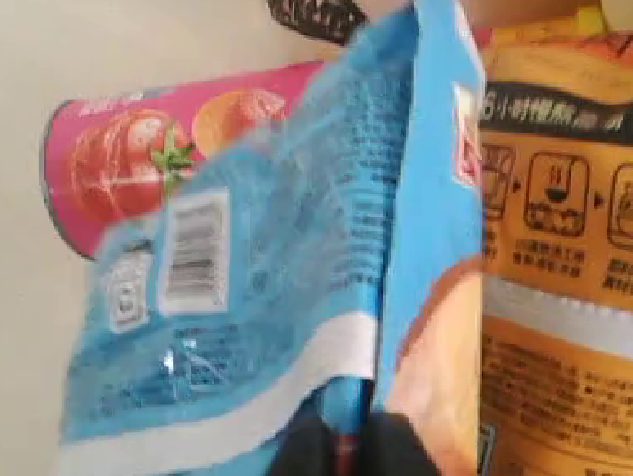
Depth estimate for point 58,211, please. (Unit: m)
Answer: 0.330
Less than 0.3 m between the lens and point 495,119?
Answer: Yes
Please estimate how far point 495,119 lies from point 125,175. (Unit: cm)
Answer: 16.6
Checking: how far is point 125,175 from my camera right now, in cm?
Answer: 31.4
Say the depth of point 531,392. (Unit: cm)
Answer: 18.0
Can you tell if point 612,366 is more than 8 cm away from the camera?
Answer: Yes
